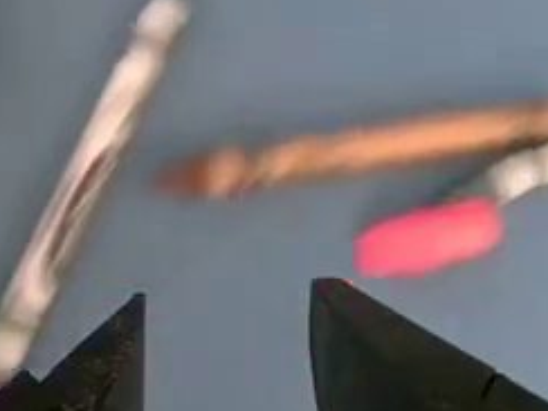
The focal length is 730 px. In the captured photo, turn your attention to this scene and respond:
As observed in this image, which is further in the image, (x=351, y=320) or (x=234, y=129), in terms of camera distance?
(x=234, y=129)

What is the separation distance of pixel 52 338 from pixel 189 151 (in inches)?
1.84

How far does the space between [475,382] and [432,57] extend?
0.103 meters

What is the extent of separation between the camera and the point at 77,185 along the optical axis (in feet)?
0.448

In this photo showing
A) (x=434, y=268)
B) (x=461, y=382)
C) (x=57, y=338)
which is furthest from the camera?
(x=434, y=268)

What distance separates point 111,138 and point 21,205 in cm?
2.3

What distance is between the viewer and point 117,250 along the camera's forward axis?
145 mm

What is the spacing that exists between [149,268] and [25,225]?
1.04 inches

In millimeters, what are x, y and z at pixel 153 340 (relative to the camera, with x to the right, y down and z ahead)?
(-25, 27, 146)

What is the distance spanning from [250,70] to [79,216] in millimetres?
48

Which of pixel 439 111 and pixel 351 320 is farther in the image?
pixel 439 111

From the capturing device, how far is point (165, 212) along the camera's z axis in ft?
0.484

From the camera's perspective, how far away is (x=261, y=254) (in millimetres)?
153

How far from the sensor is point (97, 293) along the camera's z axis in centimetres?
14.3

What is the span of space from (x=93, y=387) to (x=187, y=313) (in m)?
0.079

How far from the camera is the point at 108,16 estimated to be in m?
0.146

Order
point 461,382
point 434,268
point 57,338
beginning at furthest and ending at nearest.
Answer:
point 434,268
point 57,338
point 461,382

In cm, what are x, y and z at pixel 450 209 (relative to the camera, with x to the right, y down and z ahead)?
(3.4, 0.1, 15.5)

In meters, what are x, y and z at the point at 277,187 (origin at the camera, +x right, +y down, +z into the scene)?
(0.000, -0.004, 0.154)

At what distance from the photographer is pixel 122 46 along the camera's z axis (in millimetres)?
147

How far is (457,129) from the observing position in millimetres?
158

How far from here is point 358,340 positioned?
87 mm
